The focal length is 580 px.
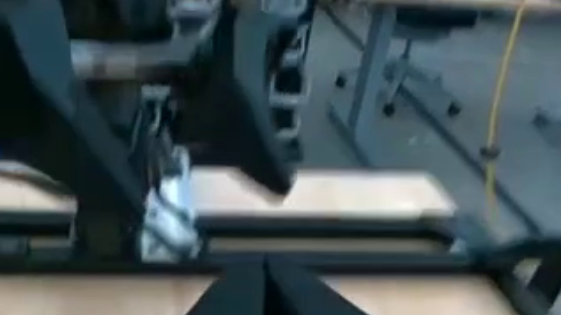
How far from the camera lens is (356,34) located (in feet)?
13.917

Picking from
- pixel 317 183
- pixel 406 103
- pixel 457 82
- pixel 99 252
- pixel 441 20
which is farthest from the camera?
pixel 457 82

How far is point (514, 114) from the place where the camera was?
3389mm

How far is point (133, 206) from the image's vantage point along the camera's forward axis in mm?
168

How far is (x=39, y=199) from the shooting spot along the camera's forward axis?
56.7 cm

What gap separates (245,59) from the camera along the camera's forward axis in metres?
0.240

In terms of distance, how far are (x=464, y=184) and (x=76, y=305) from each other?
2.311 meters

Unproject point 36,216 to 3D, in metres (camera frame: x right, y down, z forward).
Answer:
(-0.231, 0.056, 0.513)

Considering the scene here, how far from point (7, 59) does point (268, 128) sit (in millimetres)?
99

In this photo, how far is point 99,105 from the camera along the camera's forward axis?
0.238m

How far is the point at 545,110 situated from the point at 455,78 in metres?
0.537

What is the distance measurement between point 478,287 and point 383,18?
2064mm

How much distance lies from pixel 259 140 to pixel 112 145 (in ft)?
0.223

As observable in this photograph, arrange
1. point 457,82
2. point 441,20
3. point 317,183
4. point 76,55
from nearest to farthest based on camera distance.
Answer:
point 76,55, point 317,183, point 441,20, point 457,82

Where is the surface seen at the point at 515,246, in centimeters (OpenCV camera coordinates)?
(21.8, 8.5, 56.9)

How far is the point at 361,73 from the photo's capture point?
268.3 cm

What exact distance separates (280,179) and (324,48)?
374.6cm

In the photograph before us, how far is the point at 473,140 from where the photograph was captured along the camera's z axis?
2.992 m

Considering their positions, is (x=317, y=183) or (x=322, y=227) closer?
(x=322, y=227)

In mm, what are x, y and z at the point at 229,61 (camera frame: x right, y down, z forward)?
(-22, -40, 241)

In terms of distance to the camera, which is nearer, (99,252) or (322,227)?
(99,252)

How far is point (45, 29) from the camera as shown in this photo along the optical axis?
178 millimetres

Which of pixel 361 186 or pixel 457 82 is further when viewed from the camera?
pixel 457 82
